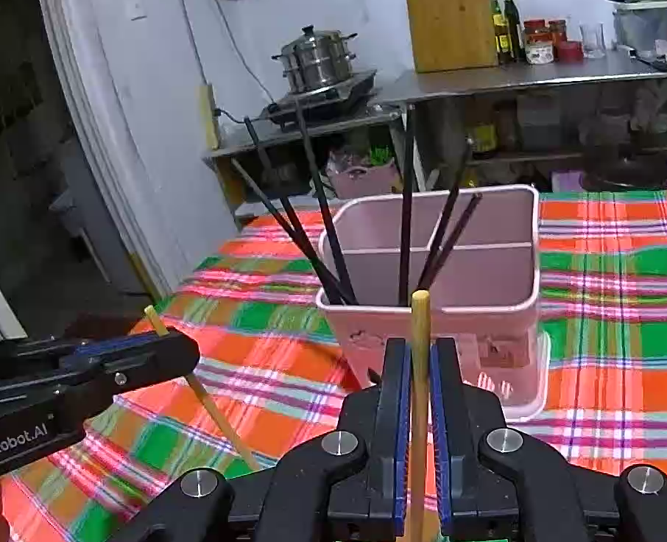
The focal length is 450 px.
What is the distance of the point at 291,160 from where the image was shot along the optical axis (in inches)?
64.91

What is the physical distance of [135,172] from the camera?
1.36 meters

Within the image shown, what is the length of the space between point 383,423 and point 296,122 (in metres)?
1.47

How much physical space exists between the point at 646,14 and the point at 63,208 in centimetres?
299.9

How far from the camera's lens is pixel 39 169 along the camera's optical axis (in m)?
2.71

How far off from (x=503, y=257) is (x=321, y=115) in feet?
3.99

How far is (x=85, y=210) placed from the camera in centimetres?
199.8

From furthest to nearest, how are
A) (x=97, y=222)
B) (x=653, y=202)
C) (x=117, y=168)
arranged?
(x=97, y=222) → (x=117, y=168) → (x=653, y=202)

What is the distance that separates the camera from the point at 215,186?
5.350 ft

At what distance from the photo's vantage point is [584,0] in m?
1.20

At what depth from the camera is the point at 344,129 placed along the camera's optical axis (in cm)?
132.2

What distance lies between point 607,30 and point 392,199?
148.3cm

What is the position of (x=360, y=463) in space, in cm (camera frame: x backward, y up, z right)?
(-7.8, -3.5, 0.4)

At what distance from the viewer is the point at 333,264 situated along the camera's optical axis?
0.33 meters

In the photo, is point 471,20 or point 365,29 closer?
point 471,20

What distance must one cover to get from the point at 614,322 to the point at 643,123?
133.9cm

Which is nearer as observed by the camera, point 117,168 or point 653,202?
point 653,202

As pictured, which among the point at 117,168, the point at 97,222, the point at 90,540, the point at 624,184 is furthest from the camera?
the point at 97,222

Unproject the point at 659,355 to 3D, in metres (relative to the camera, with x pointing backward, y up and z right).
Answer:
(-0.281, -0.071, 0.247)

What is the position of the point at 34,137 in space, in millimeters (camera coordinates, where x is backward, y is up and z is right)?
(-2673, 889, -2226)

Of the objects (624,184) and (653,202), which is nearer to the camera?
(653,202)

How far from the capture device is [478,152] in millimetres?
1552

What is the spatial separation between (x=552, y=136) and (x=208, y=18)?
136.7 cm
